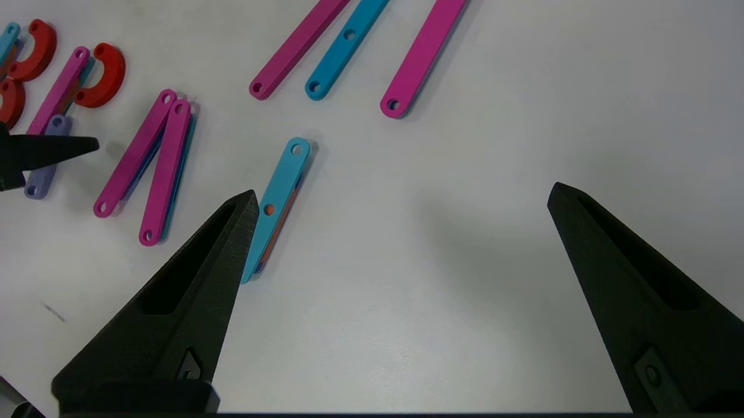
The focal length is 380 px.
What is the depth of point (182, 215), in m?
0.32
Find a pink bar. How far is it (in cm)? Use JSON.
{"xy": [409, 79], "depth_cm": 27.3}
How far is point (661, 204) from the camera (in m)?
0.23
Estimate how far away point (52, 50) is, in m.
0.41
